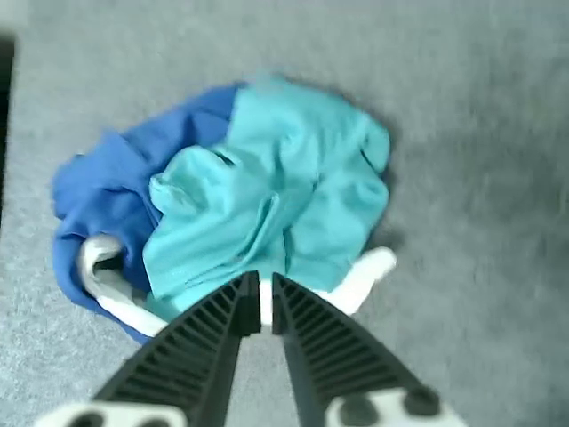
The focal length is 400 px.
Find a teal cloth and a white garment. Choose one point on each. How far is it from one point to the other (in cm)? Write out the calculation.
Teal cloth: pixel (285, 199), depth ≈ 26.1 cm
White garment: pixel (113, 293), depth ≈ 25.2 cm
Difference in the image plane ≈ 12.3 cm
Depth difference = 26.1 − 25.2 = 0.9 cm
Total distance = √(difference in the image plane² + depth difference²) = √(12.3² + 0.9²) = 12.3 cm
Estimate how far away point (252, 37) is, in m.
0.36
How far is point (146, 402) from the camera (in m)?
0.08
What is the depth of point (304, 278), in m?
0.26
